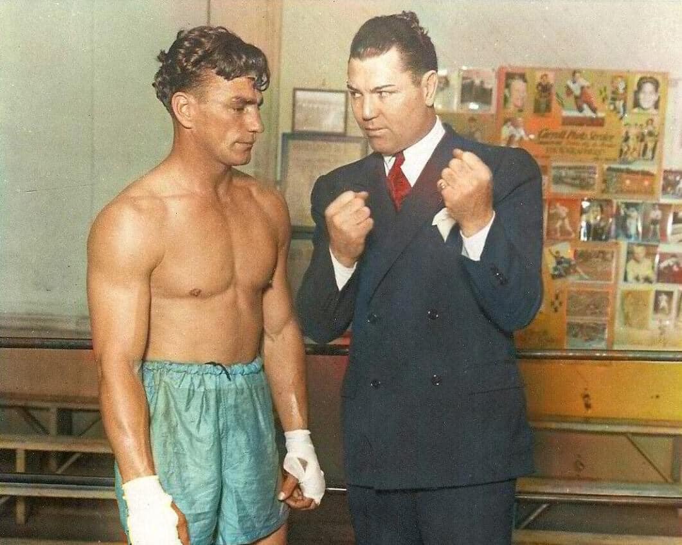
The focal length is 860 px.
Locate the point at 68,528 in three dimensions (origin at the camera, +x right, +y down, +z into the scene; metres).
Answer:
(-0.72, 0.67, 2.26)

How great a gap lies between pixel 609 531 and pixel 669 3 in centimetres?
160

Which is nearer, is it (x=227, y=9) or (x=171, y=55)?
(x=171, y=55)

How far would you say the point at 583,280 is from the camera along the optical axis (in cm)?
209

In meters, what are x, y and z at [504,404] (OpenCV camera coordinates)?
(0.29, 0.23, 1.50)

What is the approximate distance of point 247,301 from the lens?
1.51m

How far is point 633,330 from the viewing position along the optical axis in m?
2.07

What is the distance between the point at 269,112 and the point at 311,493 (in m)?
0.81

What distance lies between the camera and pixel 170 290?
1443 mm

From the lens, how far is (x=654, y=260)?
2.04 metres

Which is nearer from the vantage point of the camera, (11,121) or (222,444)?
(222,444)

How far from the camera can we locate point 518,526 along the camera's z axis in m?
2.52

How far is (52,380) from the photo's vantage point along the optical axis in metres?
2.28

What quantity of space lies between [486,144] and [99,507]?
182cm

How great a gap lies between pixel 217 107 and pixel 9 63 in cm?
68

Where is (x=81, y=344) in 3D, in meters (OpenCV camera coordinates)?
(-0.53, 0.15, 1.75)

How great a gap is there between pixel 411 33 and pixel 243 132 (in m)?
0.35

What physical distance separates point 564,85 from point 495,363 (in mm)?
715

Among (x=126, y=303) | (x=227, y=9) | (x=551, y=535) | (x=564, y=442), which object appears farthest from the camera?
(x=564, y=442)

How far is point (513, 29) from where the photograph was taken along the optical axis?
183 cm

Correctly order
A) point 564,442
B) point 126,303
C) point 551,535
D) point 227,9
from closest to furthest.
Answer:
1. point 126,303
2. point 227,9
3. point 551,535
4. point 564,442

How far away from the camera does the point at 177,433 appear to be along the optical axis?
1454mm

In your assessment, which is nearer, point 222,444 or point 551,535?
point 222,444
